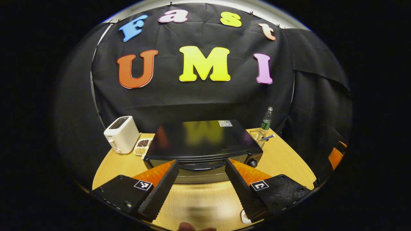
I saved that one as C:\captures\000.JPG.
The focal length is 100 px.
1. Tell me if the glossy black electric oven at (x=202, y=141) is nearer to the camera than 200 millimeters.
nope
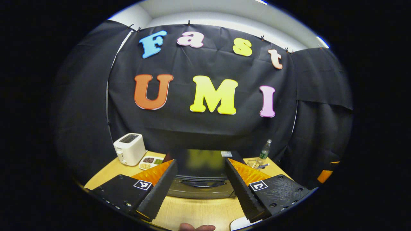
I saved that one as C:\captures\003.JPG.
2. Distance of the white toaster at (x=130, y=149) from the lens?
approx. 389 millimeters
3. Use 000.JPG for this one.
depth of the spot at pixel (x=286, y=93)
approx. 702 millimeters
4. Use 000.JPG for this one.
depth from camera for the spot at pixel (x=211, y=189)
approx. 280 millimeters
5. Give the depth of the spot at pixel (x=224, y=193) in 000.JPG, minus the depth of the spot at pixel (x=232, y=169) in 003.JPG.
149 millimeters
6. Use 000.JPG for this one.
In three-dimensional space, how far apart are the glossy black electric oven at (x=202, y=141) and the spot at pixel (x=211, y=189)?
approx. 216 millimeters
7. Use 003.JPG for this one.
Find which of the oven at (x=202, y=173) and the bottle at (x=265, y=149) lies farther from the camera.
the bottle
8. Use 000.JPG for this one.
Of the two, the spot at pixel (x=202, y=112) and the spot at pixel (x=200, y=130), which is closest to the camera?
the spot at pixel (x=200, y=130)
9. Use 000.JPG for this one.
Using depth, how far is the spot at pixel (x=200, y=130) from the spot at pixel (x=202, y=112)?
approx. 343 millimeters
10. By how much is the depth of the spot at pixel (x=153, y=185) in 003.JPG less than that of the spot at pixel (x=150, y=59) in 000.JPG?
409 millimeters
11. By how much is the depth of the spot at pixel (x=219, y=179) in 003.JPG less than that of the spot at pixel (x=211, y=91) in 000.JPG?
374 millimeters
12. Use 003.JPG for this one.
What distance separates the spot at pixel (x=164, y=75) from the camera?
approx. 620 millimeters
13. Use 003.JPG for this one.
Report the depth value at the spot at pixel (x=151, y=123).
approx. 648 millimeters
